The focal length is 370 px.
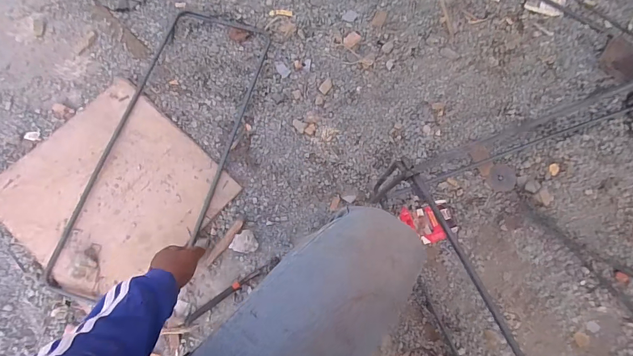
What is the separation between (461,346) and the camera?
0.757 metres

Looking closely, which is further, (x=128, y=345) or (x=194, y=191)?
(x=194, y=191)

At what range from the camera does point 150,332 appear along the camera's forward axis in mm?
443

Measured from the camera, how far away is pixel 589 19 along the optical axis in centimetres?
94.1

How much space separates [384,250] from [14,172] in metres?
0.849

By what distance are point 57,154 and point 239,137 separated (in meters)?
0.408

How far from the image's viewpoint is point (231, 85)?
90.7 cm

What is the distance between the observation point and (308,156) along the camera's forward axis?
0.859 m

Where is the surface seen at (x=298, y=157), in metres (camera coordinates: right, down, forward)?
(-0.041, -0.048, 0.858)

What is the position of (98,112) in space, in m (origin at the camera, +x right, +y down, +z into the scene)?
(-0.512, -0.154, 0.872)

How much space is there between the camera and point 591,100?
882 mm

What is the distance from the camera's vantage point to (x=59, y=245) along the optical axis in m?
0.775

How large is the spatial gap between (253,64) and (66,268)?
0.604 metres

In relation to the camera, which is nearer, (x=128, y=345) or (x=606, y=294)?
(x=128, y=345)

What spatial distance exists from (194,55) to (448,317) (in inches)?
33.29

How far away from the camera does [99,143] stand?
2.763ft

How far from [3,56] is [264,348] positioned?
3.321 feet

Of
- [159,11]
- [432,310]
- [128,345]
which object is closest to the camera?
[128,345]

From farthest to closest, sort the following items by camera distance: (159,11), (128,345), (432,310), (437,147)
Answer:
(159,11) → (437,147) → (432,310) → (128,345)

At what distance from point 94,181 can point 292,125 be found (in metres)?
0.456

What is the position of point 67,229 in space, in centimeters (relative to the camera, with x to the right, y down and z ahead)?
(-52.6, 10.9, 78.6)

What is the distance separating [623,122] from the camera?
2.863 ft

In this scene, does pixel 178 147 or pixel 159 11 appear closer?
pixel 178 147
